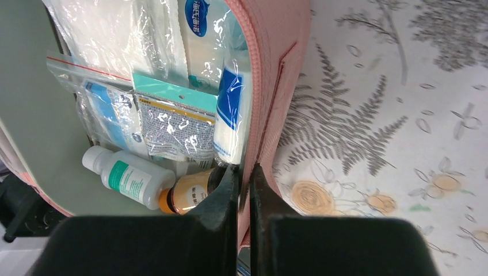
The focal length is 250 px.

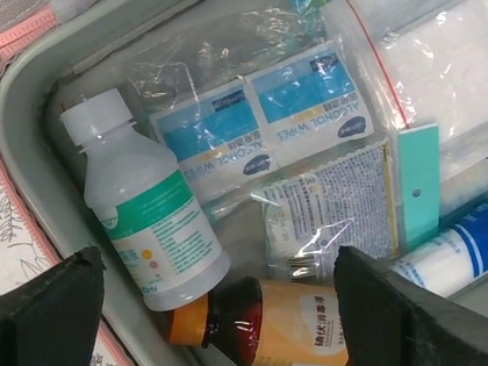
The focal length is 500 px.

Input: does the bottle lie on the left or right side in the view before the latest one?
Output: left
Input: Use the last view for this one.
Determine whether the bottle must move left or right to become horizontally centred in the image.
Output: right
